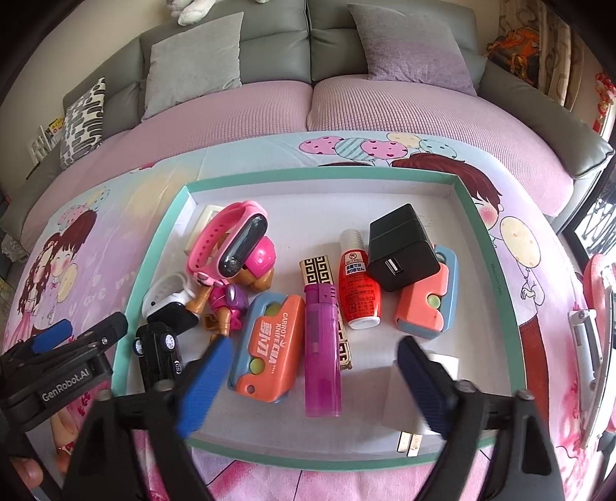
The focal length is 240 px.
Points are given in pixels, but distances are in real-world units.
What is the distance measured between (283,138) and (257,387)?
33.0 centimetres

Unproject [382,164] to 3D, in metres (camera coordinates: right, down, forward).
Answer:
(0.082, -0.125, 0.247)

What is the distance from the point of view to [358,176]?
8.31 inches

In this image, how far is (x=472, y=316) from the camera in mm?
149

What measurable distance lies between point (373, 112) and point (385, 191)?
0.280 m

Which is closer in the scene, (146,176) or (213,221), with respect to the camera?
(213,221)

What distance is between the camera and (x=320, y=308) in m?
0.139

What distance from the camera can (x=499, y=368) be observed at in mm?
121

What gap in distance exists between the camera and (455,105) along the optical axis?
407 mm

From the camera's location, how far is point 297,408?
13.4 cm

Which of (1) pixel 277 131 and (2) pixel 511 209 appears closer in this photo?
(2) pixel 511 209

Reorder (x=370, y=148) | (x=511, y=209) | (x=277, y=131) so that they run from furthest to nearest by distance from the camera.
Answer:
(x=277, y=131) → (x=370, y=148) → (x=511, y=209)

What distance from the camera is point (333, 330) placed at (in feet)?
0.436

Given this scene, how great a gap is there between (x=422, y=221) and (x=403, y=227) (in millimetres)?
72

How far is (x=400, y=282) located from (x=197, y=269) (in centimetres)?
13.3

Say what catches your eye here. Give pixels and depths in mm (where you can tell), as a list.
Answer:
- black toy car (158, 356): 127 mm
- pink watch (230, 242): 133 mm
- purple lighter (321, 354): 127 mm
- white plug (419, 408): 75 mm
- white watch (166, 296)
- orange carrot knife (269, 342): 136 mm

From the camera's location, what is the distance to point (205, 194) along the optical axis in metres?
0.232

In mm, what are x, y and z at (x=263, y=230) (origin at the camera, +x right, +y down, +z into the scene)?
(-31, -27, 147)
